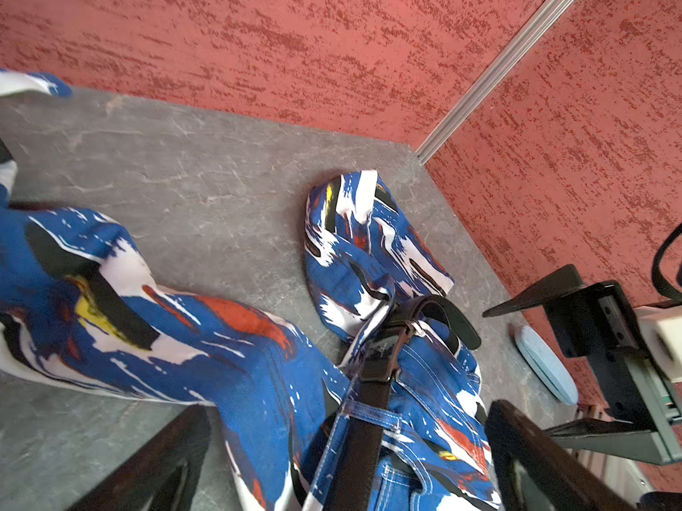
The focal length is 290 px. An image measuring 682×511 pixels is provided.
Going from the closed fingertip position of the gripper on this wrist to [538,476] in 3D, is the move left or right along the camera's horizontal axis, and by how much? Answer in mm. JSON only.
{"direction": "right", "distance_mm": 46}

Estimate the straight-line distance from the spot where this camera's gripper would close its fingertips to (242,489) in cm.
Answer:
16.5

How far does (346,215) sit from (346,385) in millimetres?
221

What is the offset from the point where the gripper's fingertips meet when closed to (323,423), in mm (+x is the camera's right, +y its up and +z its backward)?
(-19, -103, -185)

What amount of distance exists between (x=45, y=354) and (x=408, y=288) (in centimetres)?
42.7

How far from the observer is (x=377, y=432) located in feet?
0.872

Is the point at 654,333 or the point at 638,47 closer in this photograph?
the point at 654,333

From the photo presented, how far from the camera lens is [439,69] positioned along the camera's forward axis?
24.84 inches

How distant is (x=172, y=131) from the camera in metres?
0.392

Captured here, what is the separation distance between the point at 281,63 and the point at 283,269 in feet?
1.044

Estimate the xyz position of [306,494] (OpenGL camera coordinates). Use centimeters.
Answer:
(-3.1, -20.3, -26.3)

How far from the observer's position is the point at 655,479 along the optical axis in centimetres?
58.8

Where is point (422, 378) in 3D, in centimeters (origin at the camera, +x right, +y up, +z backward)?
(9.5, -13.4, -33.2)

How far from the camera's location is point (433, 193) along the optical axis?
2.461ft

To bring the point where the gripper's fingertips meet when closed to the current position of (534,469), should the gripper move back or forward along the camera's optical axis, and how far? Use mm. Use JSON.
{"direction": "back", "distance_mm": 24}

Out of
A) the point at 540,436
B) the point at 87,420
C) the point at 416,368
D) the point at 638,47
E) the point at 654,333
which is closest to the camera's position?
the point at 540,436

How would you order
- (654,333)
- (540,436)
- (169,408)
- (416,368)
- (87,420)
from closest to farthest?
(540,436) < (654,333) < (87,420) < (169,408) < (416,368)

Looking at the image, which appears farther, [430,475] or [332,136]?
[332,136]

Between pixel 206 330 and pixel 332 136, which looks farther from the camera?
pixel 332 136

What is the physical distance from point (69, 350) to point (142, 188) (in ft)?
0.638

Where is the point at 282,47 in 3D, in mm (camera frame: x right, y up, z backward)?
(-89, 300, -441)

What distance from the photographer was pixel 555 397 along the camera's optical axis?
0.570m

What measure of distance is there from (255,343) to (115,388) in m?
0.091

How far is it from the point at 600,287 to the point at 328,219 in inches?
11.84

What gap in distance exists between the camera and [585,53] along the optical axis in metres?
0.589

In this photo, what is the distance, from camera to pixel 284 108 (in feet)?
1.756

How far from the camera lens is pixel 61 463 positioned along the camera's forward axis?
199 mm
